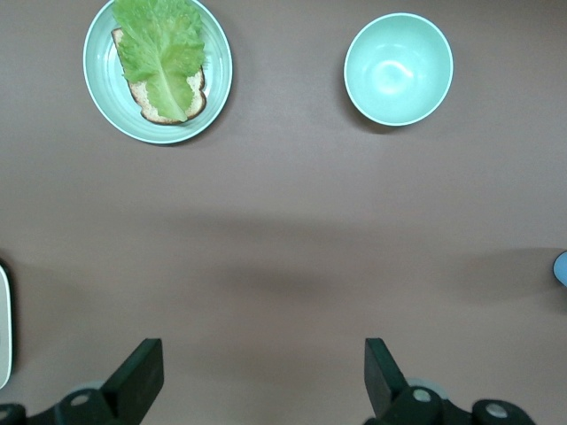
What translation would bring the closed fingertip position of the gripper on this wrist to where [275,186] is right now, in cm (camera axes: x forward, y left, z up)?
(34.2, 0.6, 10.6)

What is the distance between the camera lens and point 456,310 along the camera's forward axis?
53.7 centimetres

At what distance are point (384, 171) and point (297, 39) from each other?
0.730 ft

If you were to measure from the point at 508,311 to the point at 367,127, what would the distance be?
36.5 cm

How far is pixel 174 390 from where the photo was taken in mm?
565

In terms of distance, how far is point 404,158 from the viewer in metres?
0.498

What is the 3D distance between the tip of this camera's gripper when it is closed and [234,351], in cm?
42.3

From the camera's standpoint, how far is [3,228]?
0.520 meters

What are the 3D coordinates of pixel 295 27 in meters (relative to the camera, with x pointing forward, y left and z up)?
(0.469, -0.013, 0.259)

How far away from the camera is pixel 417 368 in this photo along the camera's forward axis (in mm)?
554

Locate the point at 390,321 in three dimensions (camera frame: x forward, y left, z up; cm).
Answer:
(54.1, -16.4, -16.7)

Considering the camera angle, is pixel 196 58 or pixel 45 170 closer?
pixel 196 58

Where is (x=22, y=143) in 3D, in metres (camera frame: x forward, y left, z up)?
(0.498, 0.386, 0.106)

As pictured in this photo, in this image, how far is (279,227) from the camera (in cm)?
51.6

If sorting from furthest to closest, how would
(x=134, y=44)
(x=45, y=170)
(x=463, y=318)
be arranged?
(x=463, y=318) → (x=45, y=170) → (x=134, y=44)

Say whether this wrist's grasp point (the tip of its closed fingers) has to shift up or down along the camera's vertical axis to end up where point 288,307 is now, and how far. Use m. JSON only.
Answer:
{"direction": "down", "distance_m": 0.081}

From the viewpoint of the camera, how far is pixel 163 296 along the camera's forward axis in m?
0.536

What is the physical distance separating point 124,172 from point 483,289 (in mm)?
575

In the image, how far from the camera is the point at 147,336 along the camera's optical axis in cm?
54.8

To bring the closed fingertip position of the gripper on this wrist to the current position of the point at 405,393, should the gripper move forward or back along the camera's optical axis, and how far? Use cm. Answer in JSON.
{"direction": "back", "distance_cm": 5.7}

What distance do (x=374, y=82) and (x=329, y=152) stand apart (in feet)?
0.367

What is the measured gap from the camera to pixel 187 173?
50.4 centimetres

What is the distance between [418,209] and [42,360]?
648 mm

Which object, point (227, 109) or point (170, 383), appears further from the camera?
point (170, 383)

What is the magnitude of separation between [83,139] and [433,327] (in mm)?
604

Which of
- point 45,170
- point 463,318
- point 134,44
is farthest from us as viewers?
point 463,318
